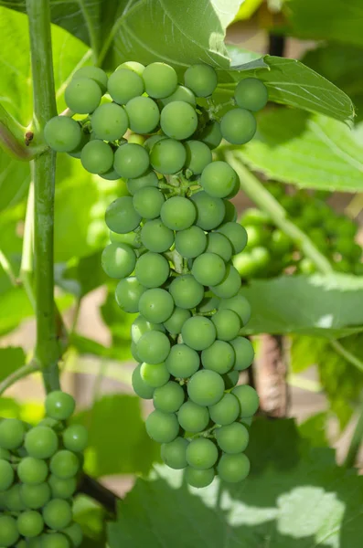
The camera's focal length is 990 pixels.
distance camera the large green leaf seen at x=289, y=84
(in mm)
351 mm.

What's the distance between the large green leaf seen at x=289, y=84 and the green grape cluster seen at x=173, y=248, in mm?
72 mm.

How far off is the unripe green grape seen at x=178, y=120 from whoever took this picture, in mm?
321 mm.

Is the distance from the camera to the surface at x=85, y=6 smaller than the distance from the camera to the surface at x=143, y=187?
No.

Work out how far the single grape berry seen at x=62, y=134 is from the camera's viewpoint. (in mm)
327 mm.

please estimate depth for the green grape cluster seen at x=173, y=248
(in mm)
349 mm.

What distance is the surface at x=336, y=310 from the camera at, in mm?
520 mm.

